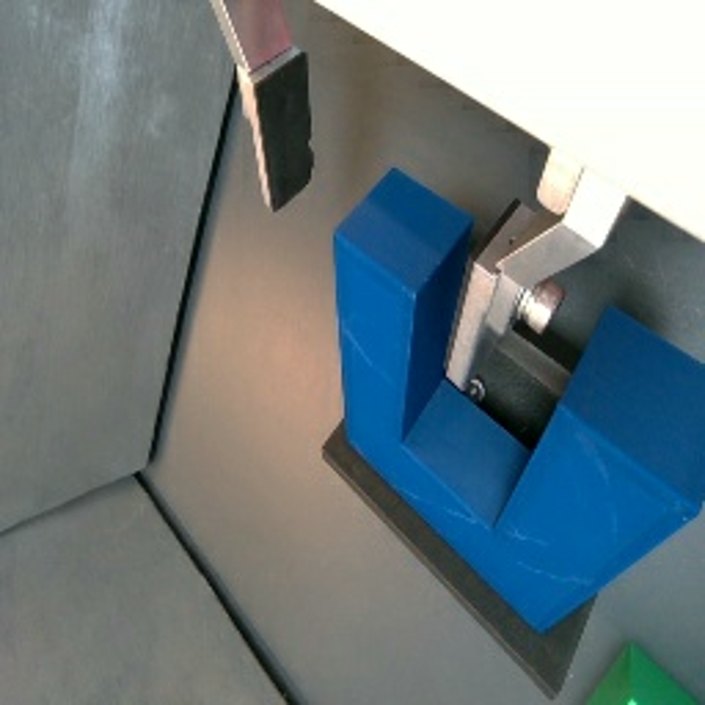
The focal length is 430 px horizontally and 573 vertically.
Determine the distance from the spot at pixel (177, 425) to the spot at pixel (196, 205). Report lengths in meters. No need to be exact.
0.13 m.
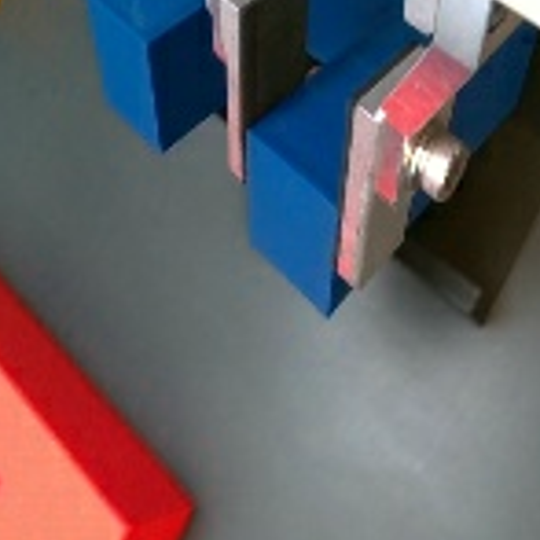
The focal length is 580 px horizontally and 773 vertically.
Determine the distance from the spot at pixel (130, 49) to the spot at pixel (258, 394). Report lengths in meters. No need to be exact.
0.12 m.
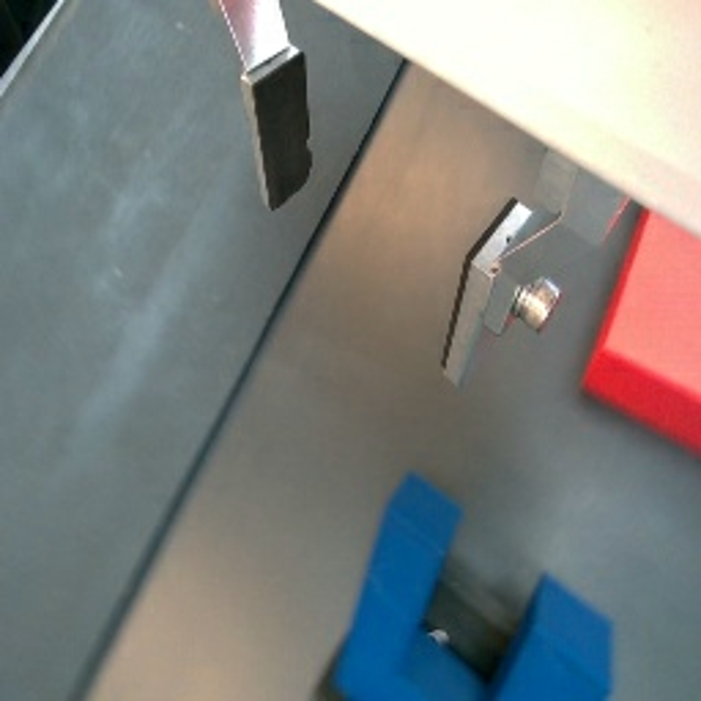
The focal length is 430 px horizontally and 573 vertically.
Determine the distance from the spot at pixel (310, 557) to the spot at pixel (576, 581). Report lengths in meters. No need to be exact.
0.16 m.
